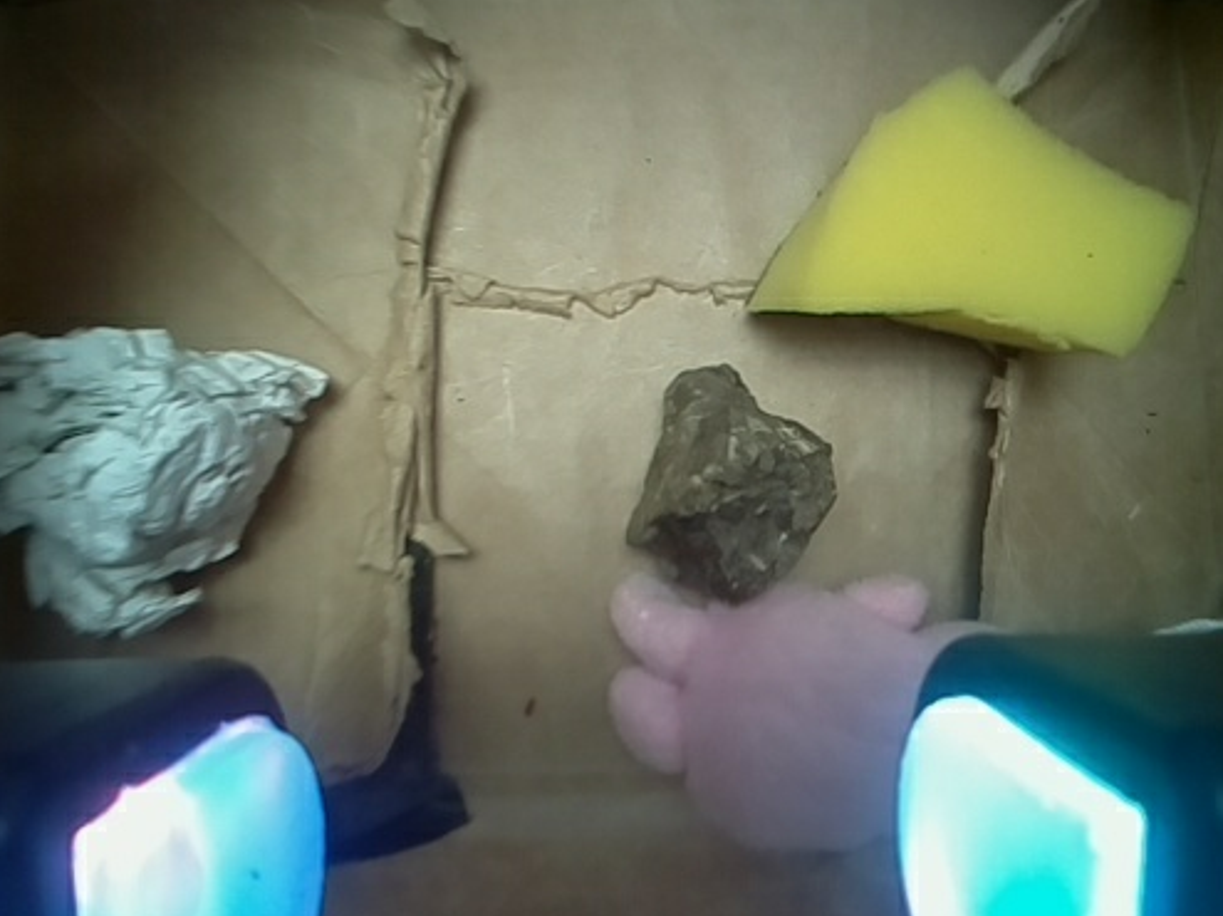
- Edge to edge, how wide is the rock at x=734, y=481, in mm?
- 30 millimeters
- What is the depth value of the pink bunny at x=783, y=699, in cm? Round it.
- 12 centimeters
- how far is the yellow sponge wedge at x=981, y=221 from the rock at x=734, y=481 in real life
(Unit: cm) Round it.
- 5 centimeters
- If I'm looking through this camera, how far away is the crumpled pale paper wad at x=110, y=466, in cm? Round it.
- 11 centimeters
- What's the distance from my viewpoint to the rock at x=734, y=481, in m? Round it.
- 0.13 meters
